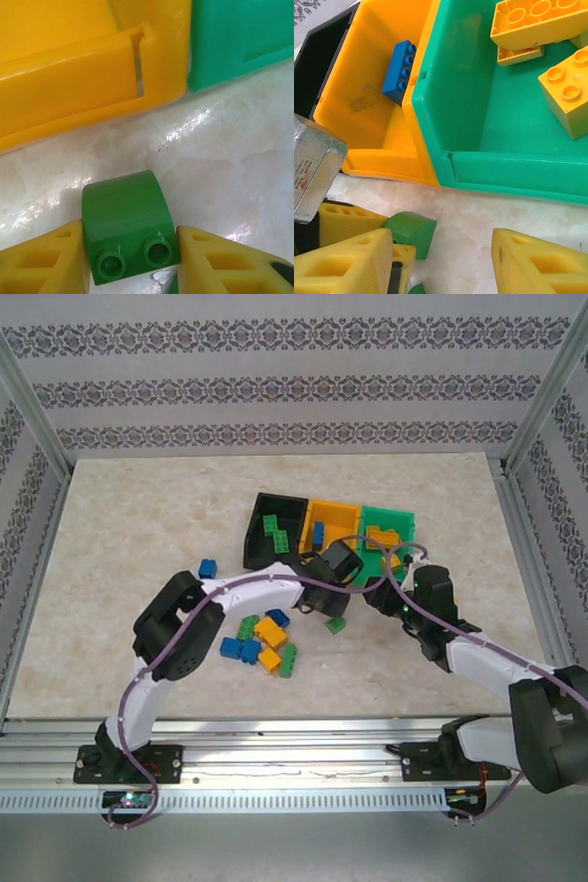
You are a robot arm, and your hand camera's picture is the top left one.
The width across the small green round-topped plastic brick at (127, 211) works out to three centimetres.
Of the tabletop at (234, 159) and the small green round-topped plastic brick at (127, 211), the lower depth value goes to the small green round-topped plastic brick.
